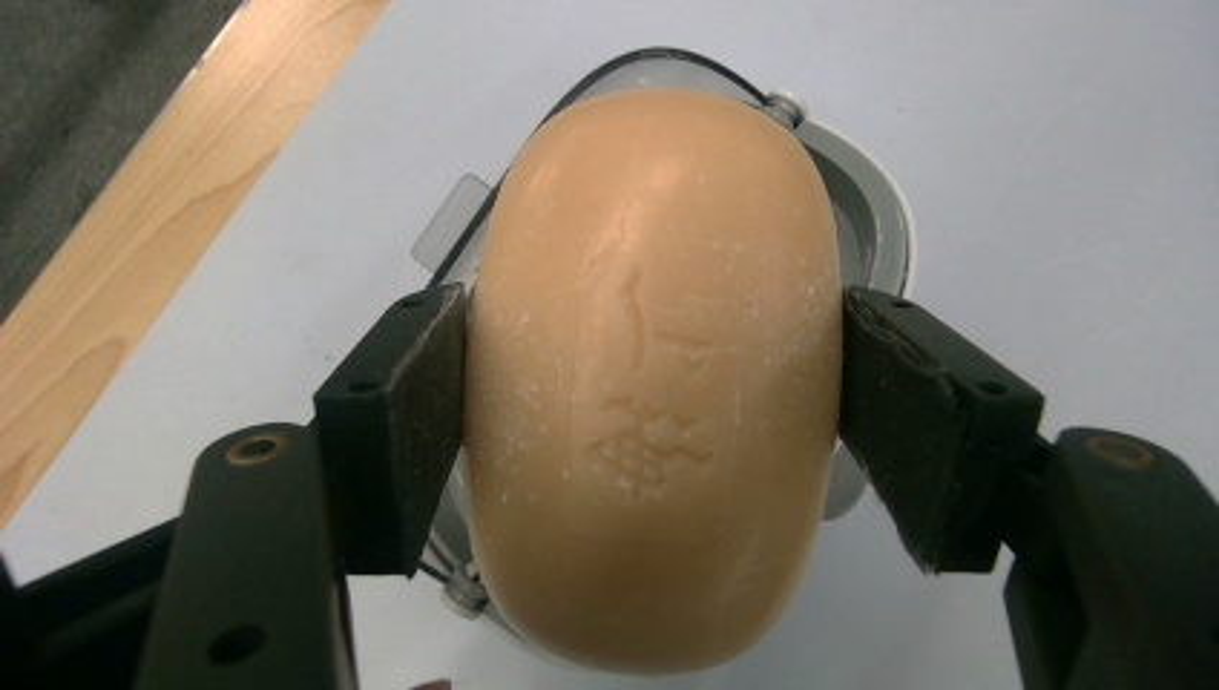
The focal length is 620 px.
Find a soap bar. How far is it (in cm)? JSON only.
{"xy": [654, 357], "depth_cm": 7.9}
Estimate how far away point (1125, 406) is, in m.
0.168
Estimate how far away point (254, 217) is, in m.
0.198
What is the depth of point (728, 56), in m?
0.192
